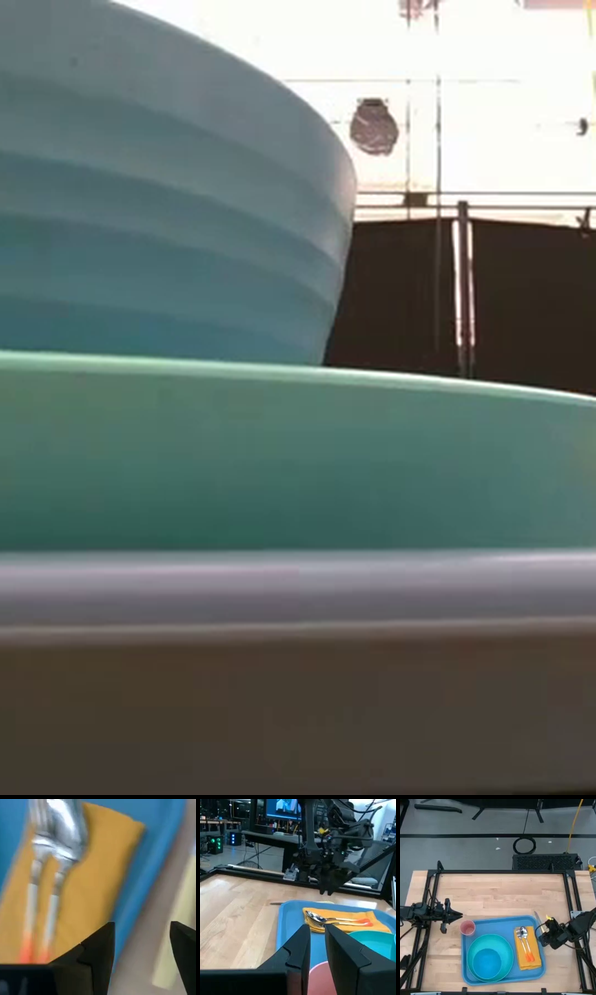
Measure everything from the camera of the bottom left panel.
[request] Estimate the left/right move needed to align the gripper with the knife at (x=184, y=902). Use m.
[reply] 0.037 metres to the right
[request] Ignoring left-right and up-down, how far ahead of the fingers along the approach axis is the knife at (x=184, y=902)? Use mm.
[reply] 35 millimetres
